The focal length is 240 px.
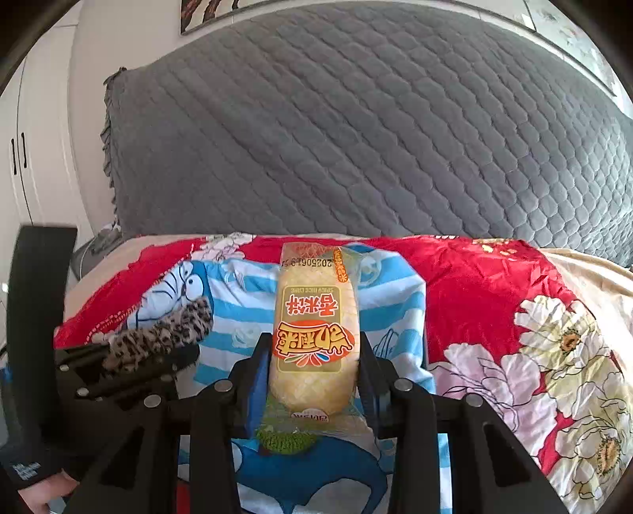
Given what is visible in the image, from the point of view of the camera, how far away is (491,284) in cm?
23.8

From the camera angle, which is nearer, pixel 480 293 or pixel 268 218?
pixel 480 293

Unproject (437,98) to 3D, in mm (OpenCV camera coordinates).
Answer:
(226, -327, 313)

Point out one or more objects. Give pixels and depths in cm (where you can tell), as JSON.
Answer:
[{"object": "green hair tie", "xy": [285, 441]}, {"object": "red floral bedspread", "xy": [495, 301], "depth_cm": 21.7}, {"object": "yellow rice-cracker packet", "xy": [315, 324], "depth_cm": 10.4}, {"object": "leopard scrunchie", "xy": [158, 340], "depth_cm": 14.0}]

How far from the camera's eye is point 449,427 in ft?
0.203

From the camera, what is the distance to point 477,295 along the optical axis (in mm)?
232

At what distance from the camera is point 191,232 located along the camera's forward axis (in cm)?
54.3

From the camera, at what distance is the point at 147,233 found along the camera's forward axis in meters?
0.575

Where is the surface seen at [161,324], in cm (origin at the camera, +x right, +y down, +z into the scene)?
(-11.2, 3.5, 15.1)

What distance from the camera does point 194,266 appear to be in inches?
11.70

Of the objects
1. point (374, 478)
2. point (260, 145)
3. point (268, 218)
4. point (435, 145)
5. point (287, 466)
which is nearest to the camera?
point (374, 478)

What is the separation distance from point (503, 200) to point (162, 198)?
792 mm

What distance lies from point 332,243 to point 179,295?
0.792 feet

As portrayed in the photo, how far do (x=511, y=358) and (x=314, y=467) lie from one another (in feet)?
0.634

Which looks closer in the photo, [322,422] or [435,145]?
[322,422]

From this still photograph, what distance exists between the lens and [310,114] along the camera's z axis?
0.382 m

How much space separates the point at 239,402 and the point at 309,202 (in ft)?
1.410

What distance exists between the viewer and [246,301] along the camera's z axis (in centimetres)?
28.4
